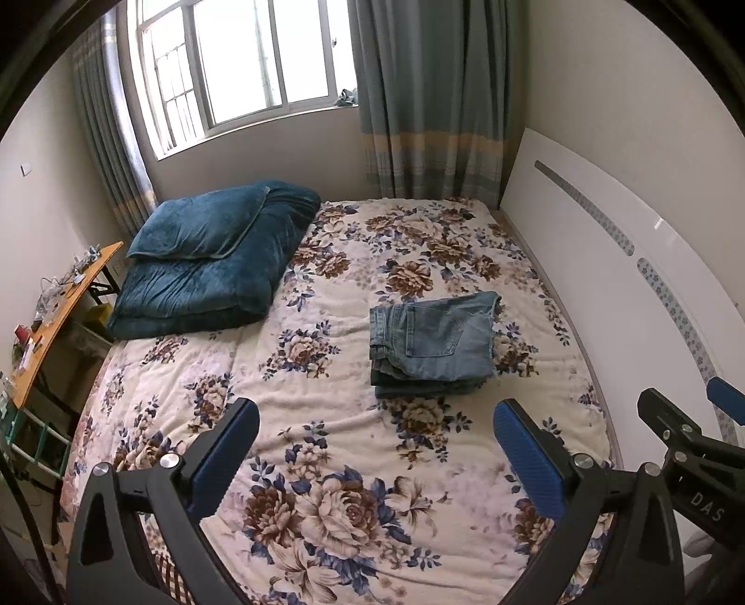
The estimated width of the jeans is 10 inches.
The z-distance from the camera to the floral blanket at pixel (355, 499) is 21 inches.
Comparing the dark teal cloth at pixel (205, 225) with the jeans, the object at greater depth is the dark teal cloth.
